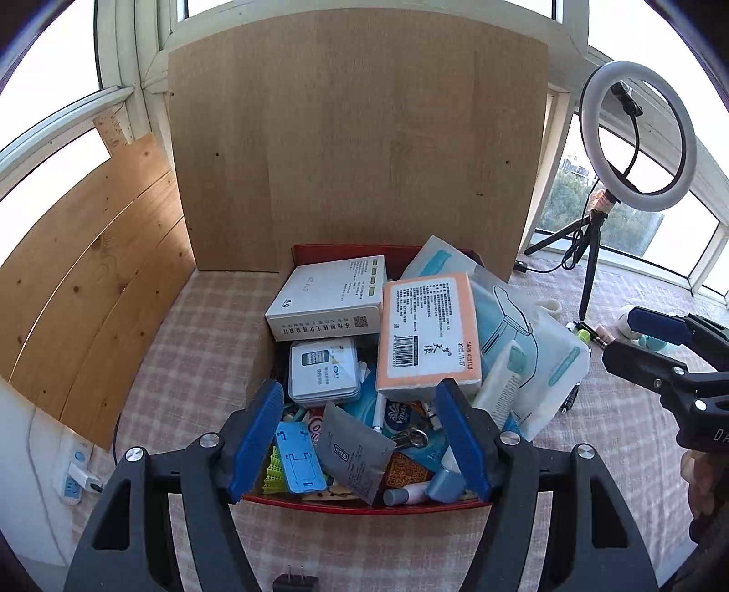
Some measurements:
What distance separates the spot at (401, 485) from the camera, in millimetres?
214 mm
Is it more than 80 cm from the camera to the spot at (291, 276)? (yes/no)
No
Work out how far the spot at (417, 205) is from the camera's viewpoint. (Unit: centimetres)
35.8 cm
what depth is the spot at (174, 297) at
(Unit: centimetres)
40.8 cm
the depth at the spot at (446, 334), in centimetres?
22.0 cm
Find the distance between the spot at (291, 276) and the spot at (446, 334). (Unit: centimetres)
20.7 cm
